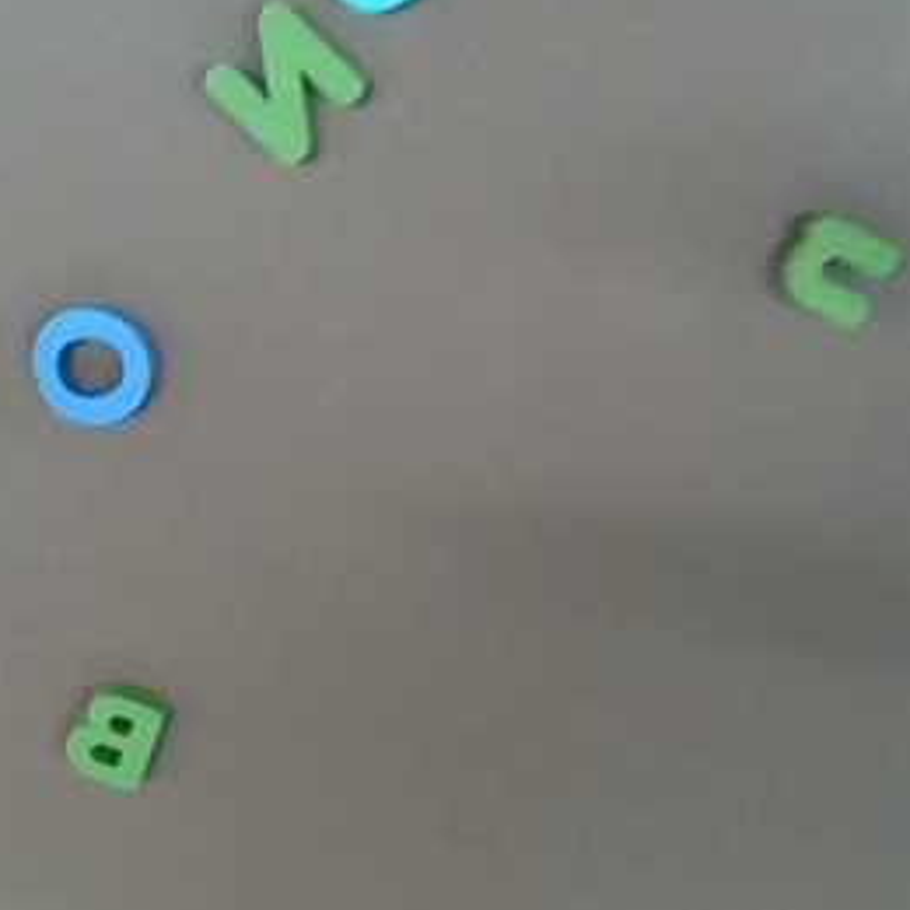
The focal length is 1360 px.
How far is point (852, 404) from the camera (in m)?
0.374
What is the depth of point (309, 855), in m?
0.432
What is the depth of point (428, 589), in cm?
39.8
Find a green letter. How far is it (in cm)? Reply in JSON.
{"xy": [299, 57], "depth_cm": 34.0}
